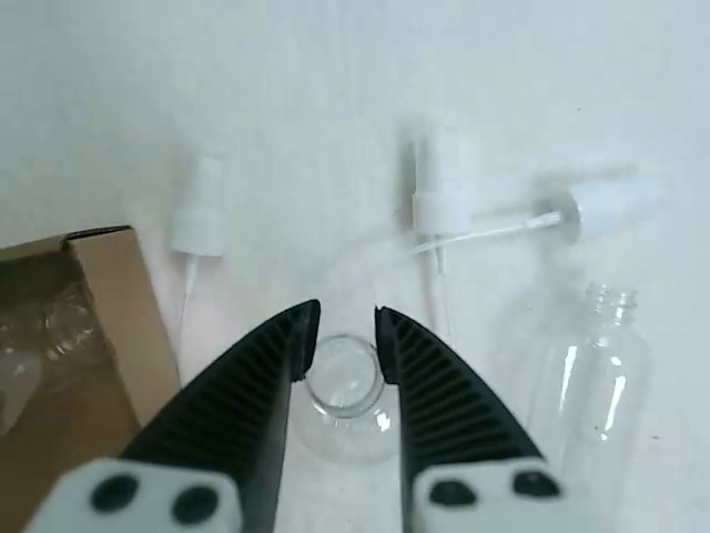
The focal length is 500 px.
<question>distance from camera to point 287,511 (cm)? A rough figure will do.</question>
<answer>About 23 cm.</answer>
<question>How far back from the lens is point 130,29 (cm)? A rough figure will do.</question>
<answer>About 20 cm.</answer>
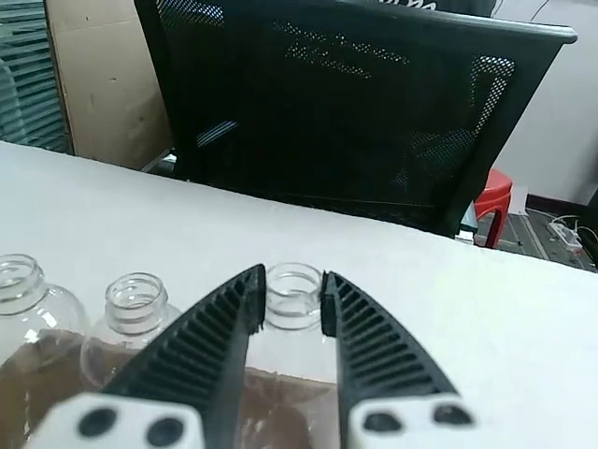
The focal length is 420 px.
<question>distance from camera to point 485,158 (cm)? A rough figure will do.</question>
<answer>About 51 cm.</answer>
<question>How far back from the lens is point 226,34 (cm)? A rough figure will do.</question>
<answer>About 45 cm.</answer>
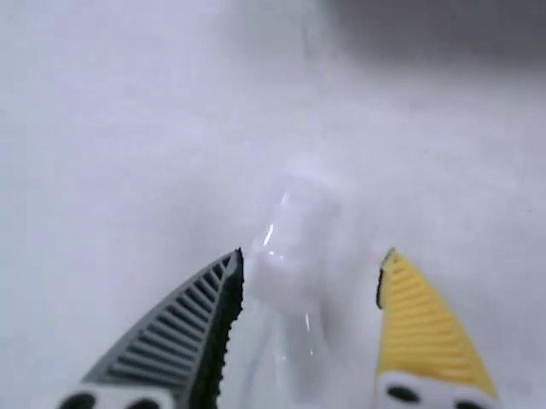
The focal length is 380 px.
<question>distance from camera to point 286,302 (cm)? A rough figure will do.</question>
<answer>About 15 cm.</answer>
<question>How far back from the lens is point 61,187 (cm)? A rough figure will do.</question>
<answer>About 15 cm.</answer>
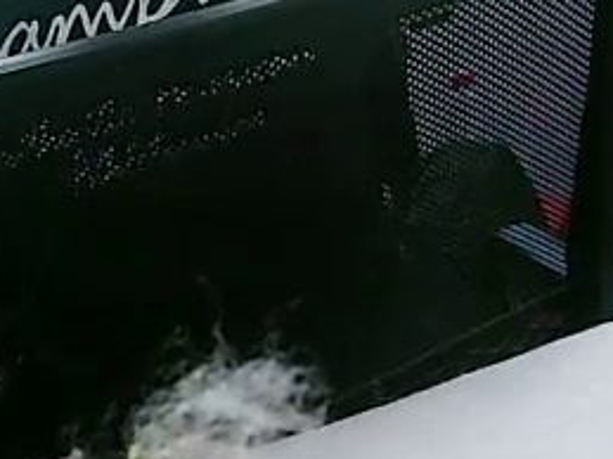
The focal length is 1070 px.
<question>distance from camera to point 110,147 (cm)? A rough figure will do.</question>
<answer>About 51 cm.</answer>
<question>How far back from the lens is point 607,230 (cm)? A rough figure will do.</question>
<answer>About 69 cm.</answer>
